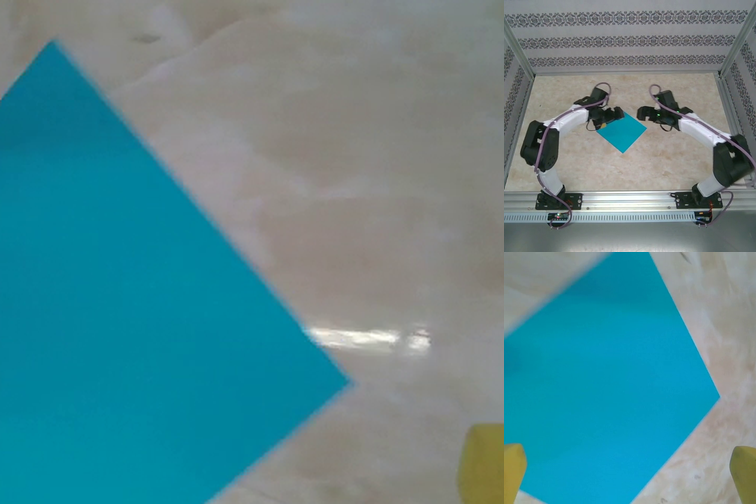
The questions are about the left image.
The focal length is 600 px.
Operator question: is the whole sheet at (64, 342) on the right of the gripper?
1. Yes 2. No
2. No
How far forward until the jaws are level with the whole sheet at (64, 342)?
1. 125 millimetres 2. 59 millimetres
1. 125 millimetres
